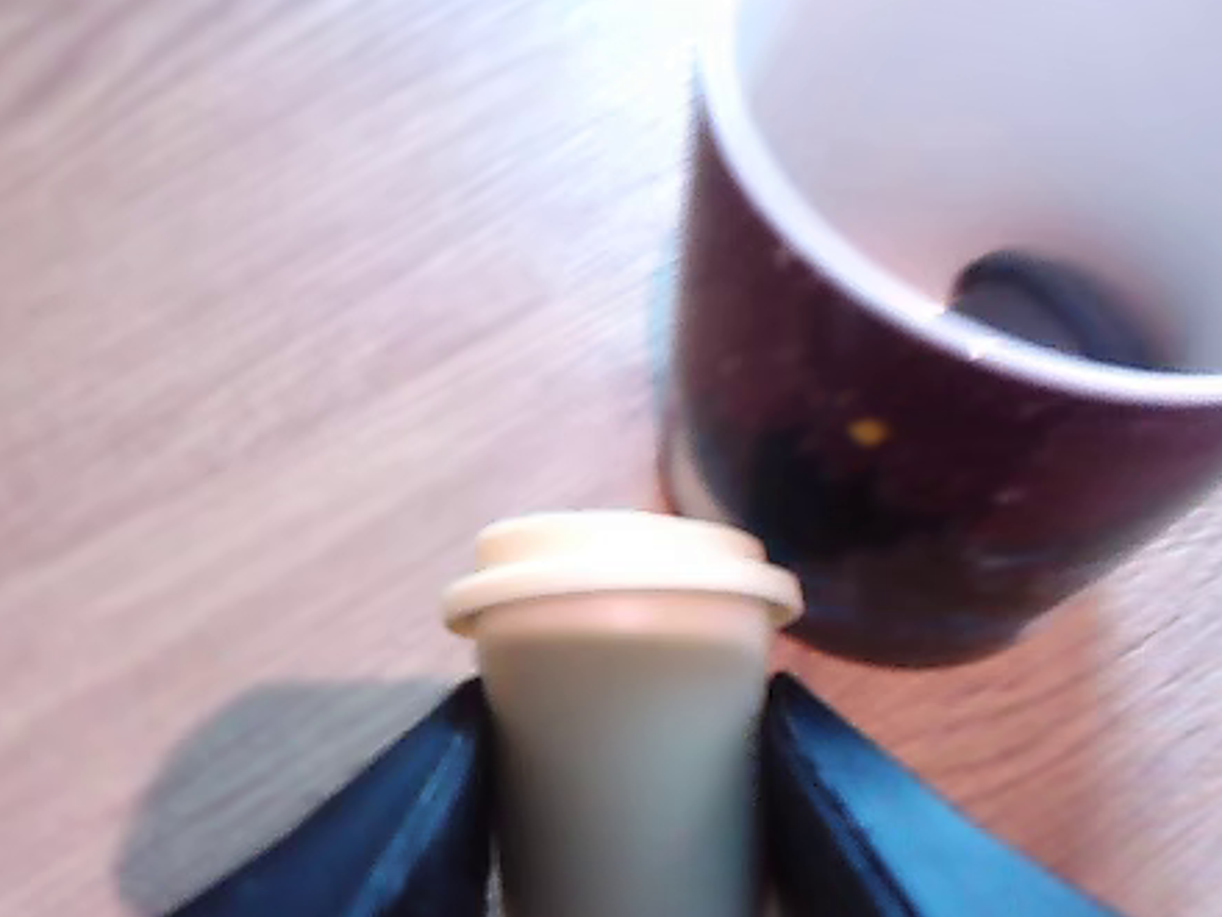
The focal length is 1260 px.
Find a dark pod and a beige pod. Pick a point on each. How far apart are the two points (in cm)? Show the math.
Dark pod: pixel (1053, 304), depth ≈ 17.2 cm
Beige pod: pixel (626, 765), depth ≈ 11.1 cm
Difference across the image ≈ 7.7 cm
Depth difference = 17.2 - 11.1 = 6.1 cm
Straight-line distance = sqrt(difference across the image^2 + depth difference^2) = sqrt(7.7^2 + 6.1^2) = 9.8 cm
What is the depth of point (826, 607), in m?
0.172
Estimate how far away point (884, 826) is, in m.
0.096
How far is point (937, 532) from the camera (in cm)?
14.4
